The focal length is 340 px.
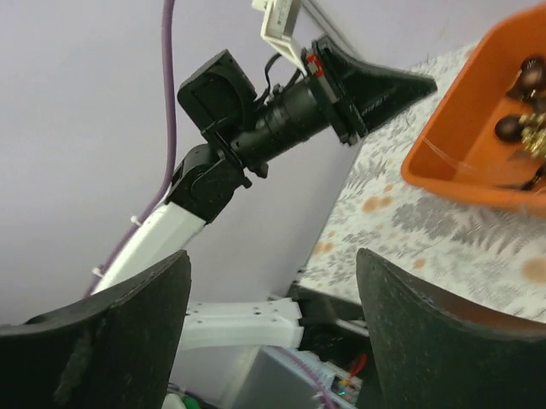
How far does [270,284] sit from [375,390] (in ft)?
2.547

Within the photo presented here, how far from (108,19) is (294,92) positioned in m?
0.564

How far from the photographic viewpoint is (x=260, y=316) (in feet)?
1.643

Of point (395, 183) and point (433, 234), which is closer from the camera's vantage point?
point (433, 234)

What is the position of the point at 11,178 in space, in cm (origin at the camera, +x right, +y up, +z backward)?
(-47.1, 5.3, -58.7)

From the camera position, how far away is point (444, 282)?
21.08 inches

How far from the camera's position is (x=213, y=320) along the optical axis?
1.573 feet

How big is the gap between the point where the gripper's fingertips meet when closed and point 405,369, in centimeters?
7.8

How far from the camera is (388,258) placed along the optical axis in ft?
2.130

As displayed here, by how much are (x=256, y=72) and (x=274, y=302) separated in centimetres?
59.2

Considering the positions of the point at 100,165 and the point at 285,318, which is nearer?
the point at 285,318

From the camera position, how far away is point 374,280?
0.358 feet

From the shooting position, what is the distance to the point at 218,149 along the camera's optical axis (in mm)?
351

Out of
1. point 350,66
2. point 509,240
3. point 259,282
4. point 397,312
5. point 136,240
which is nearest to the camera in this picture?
point 397,312

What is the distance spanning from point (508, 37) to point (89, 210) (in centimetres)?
86.2

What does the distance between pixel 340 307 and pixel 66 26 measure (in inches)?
30.06

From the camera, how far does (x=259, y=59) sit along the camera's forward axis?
855 millimetres

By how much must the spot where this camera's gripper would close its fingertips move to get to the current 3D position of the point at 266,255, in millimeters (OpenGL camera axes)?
(-23, -102, -712)

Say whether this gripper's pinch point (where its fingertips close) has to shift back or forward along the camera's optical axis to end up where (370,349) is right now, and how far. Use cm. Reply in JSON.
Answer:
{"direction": "back", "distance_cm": 4.0}

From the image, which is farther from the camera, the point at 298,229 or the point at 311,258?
the point at 298,229

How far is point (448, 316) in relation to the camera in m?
0.068

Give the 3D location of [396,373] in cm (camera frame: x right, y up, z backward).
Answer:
(3.1, -4.4, -8.7)

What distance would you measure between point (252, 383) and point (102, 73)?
726 mm

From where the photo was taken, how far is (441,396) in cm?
6.8

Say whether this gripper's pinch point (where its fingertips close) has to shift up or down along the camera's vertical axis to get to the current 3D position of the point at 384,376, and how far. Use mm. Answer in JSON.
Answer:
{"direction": "down", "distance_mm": 30}

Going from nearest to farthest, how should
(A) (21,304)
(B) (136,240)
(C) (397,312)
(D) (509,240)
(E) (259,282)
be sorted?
1. (C) (397,312)
2. (B) (136,240)
3. (D) (509,240)
4. (A) (21,304)
5. (E) (259,282)

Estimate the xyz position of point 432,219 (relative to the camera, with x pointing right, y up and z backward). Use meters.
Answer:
(0.292, -0.021, -0.623)
